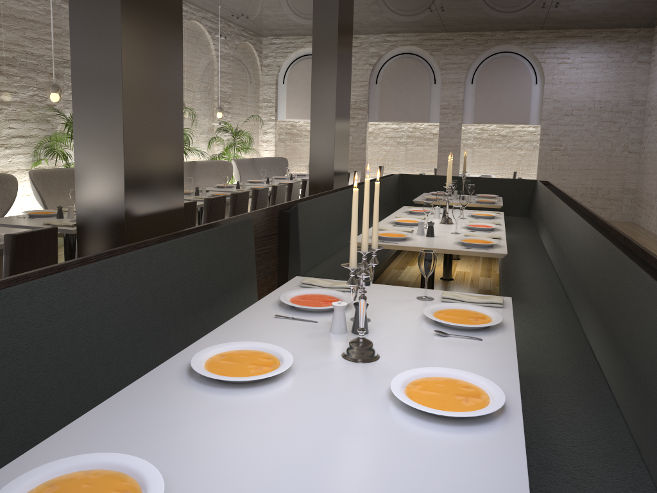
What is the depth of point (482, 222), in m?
5.247
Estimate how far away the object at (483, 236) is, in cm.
448.0
